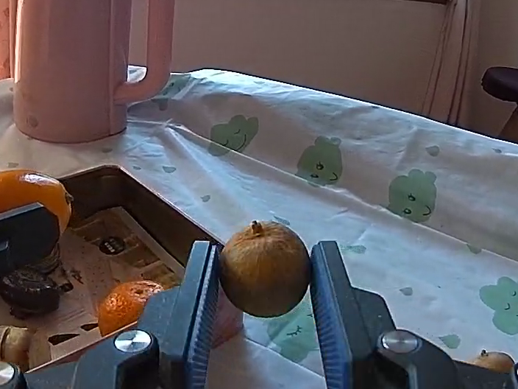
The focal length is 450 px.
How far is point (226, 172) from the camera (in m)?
0.41
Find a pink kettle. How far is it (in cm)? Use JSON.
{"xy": [72, 90], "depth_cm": 43.8}
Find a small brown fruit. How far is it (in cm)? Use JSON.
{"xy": [264, 260], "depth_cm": 11.1}
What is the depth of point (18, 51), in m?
0.44
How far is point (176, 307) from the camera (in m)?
0.09
